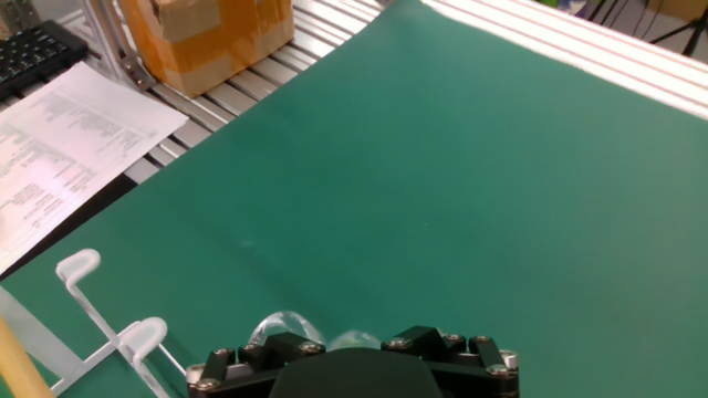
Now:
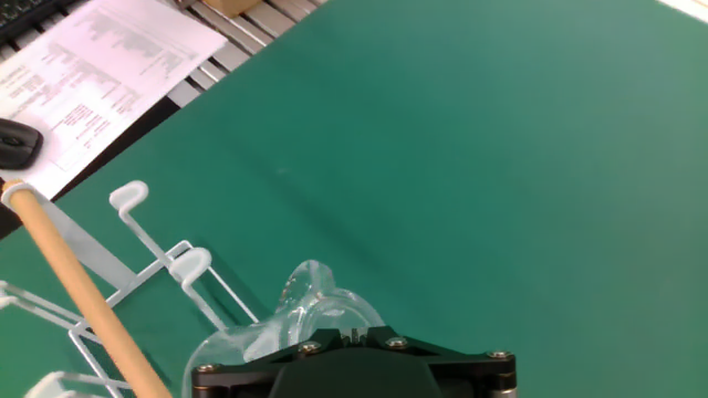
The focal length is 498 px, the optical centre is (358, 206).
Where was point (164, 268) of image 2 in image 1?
[115, 351]
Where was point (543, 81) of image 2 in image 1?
[498, 149]
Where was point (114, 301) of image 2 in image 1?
[57, 390]
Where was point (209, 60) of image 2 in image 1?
[169, 137]
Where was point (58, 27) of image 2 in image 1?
[11, 109]
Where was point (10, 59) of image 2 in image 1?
out of view
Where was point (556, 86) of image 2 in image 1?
[511, 154]
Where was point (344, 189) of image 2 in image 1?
[310, 259]
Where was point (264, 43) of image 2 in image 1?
[226, 121]
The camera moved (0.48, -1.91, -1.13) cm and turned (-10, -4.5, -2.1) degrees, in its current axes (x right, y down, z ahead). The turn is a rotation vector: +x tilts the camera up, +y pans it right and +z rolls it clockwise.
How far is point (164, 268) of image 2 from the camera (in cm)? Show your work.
Same point in image 1: (115, 351)
Lens distortion: small
Without the rotation = (115, 351) rotated by (10, 4.5, 2.1) degrees = (165, 250)
Shift in y = 250 − 268 = -18 px
Pixels from centre = 250 − 206 = 44 px
Depth = (focal length × move down − pixels from centre × move ahead) ÷ shift = (498 × (-1.91) − 44 × (-1.13)) ÷ (-18) = (-951.18 − (-49.72)) ÷ (-18) = -901.46 ÷ (-18) = 50.1 cm
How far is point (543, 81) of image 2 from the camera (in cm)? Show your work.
Same point in image 1: (498, 149)
Lens distortion: small
Without the rotation = (498, 149) rotated by (10, 4.5, 2.1) degrees = (551, 62)
Shift in y = 62 − 81 = -19 px
Pixels from centre = 62 − 206 = -144 px
Depth = (focal length × move down − pixels from centre × move ahead) ÷ shift = (498 × (-1.91) − (-144) × (-1.13)) ÷ (-19) = (-951.18 − 162.72) ÷ (-19) = -1113.9 ÷ (-19) = 58.6 cm
